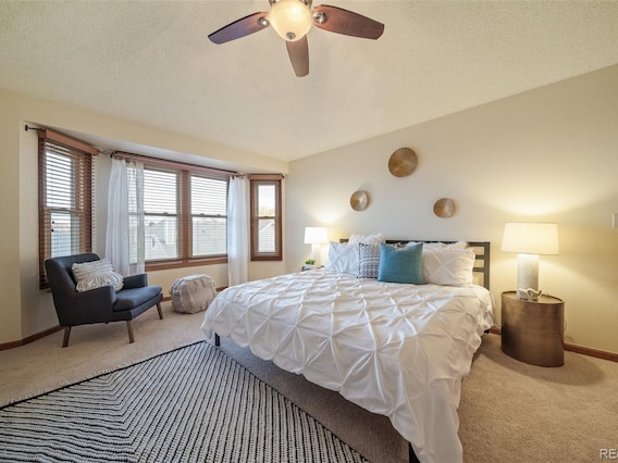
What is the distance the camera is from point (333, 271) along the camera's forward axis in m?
3.26

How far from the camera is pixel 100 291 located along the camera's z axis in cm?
266

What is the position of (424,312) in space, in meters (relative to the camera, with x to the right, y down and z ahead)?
(0.79, 0.55, 1.63)

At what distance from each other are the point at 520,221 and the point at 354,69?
2.29 metres

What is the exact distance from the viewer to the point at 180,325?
319 centimetres

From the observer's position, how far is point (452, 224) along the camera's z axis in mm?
2955

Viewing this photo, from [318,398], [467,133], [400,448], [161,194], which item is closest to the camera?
[400,448]

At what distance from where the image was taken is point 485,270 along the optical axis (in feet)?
8.71

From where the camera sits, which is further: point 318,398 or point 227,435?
point 318,398

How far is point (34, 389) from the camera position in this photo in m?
1.95

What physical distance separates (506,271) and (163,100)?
4.14 metres

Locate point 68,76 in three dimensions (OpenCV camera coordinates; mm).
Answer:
(-2170, -1405, 2378)

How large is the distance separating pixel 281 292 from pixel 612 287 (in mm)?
2935

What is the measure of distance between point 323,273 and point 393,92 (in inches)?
85.4

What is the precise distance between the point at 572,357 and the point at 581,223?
124 centimetres

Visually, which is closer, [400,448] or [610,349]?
[400,448]

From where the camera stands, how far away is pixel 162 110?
298 cm

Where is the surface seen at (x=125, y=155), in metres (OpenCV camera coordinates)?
(-2.67, -1.11, 3.80)

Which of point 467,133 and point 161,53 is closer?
point 161,53

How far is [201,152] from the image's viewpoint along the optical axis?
3.94 m

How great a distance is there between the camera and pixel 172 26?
5.77 ft

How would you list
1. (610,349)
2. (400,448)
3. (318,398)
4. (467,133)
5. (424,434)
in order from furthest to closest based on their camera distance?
(467,133) > (610,349) > (318,398) > (400,448) > (424,434)

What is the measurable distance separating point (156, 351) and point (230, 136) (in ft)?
9.47
